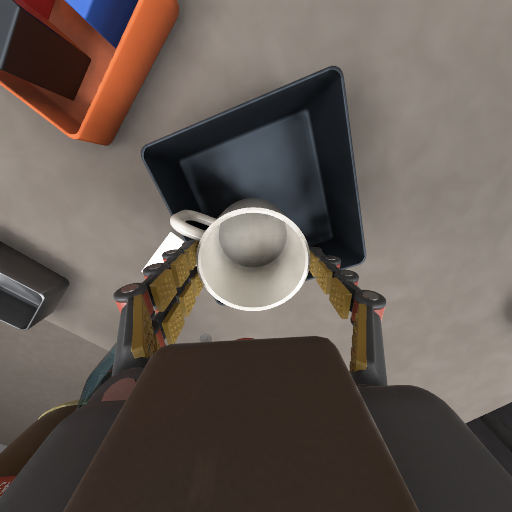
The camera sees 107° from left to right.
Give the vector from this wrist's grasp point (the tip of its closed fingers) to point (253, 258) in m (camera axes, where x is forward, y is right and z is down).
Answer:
(0.086, -0.001, -0.005)

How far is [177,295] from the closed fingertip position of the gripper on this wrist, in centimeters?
6.7

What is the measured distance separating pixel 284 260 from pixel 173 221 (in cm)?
13.1

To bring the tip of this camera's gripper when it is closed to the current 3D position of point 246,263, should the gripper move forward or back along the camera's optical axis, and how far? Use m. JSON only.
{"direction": "forward", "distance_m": 0.089}

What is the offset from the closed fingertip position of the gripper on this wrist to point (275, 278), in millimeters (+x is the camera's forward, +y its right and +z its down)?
(49, 25, 18)

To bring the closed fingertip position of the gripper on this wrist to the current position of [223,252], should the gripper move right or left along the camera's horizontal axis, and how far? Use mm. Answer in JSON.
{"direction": "left", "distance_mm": 41}

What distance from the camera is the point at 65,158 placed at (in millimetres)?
243

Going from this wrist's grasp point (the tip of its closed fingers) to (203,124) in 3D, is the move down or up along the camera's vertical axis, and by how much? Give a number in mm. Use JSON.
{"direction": "up", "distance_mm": 118}

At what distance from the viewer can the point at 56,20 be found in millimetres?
192

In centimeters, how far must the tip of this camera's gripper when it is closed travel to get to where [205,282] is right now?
4.7

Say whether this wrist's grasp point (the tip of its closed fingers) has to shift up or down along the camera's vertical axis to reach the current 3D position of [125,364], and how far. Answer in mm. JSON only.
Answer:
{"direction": "down", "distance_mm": 28}

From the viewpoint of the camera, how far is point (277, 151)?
0.795ft

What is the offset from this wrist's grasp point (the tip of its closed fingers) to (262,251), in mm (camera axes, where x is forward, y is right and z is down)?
(83, 11, -14)

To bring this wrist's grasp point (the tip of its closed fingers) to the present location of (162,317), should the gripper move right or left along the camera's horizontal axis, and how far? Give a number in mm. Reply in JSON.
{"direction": "left", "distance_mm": 57}

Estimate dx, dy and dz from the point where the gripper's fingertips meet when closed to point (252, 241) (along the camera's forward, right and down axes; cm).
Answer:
(7.7, -0.3, -2.7)

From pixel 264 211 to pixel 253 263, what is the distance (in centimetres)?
12.1

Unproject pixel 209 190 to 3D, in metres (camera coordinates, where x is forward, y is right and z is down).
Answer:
(0.259, -0.064, -0.090)

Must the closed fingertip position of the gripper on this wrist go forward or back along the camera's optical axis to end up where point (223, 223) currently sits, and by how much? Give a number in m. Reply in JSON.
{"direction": "forward", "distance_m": 0.067}

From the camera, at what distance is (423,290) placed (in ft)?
1.092

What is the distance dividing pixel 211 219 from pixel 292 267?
0.106 metres
